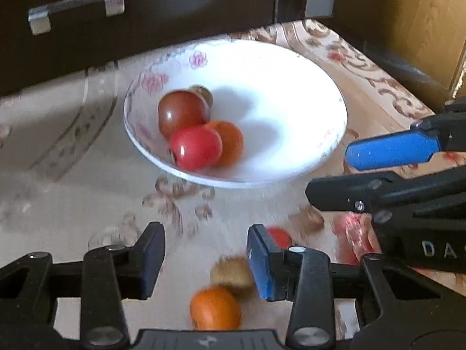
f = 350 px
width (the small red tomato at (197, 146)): 3.3 cm
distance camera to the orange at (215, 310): 17.4 cm
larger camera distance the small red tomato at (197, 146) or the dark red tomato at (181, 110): the dark red tomato
